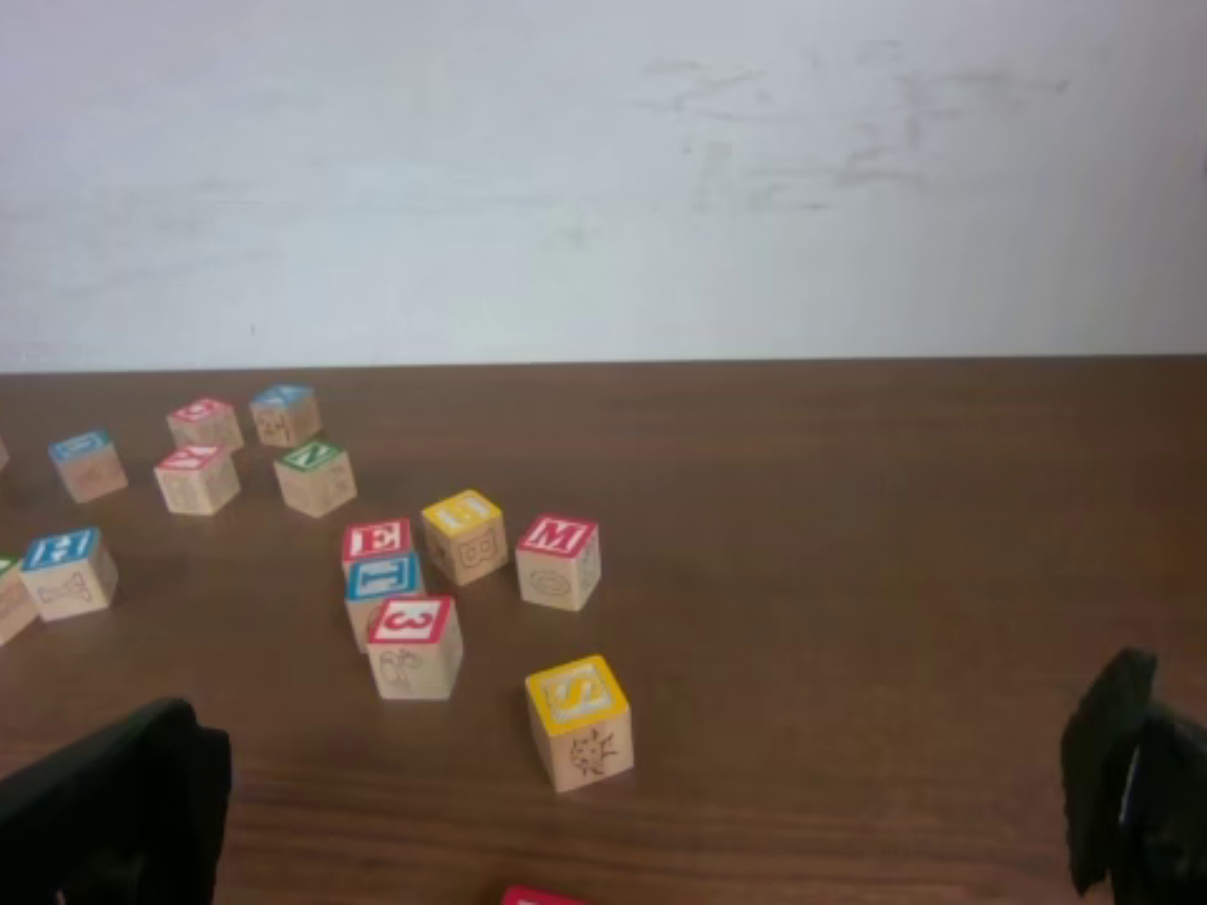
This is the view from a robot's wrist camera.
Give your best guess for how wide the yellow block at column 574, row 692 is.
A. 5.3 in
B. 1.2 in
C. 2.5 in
B

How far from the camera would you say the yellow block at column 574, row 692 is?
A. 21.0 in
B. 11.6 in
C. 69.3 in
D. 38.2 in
B

